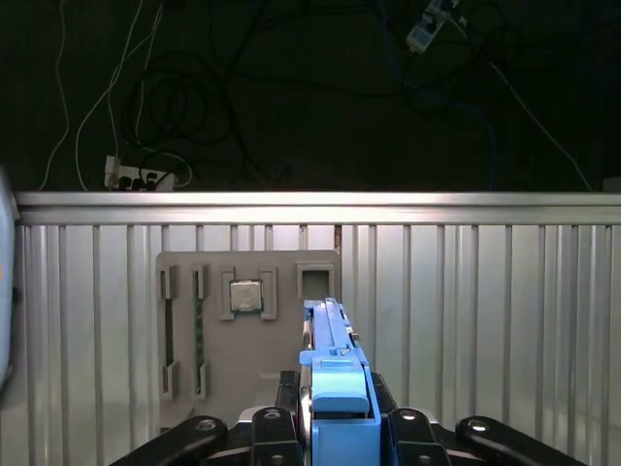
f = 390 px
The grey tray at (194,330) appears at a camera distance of 41 centimetres.
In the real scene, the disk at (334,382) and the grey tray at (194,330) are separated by 32 centimetres, point to point.
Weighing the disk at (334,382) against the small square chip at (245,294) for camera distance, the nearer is the disk.
